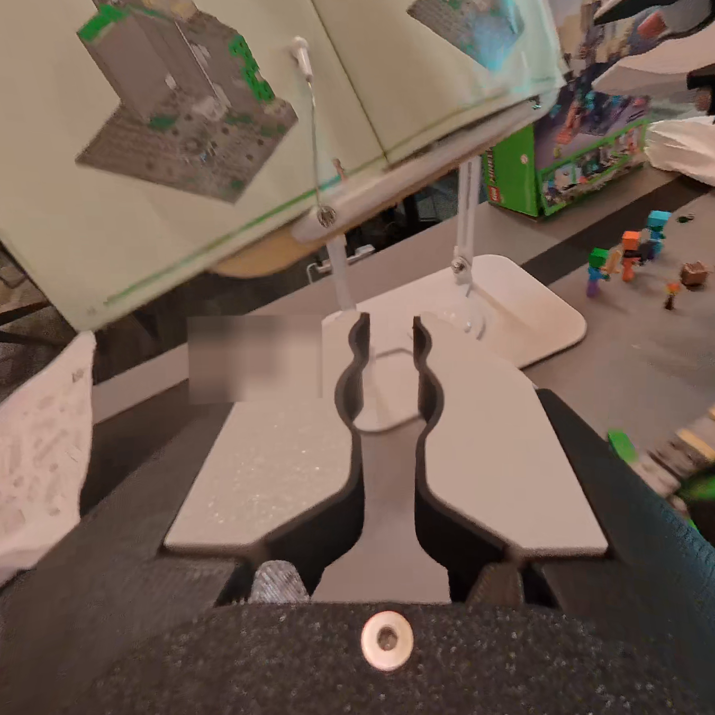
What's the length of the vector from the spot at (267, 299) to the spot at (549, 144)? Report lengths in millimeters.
1580
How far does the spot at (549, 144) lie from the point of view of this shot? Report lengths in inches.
17.6
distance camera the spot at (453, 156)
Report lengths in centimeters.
26.8
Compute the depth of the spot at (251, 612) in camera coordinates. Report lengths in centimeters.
5.4
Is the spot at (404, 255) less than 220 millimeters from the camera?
No
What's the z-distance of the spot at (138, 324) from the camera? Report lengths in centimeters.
202.4
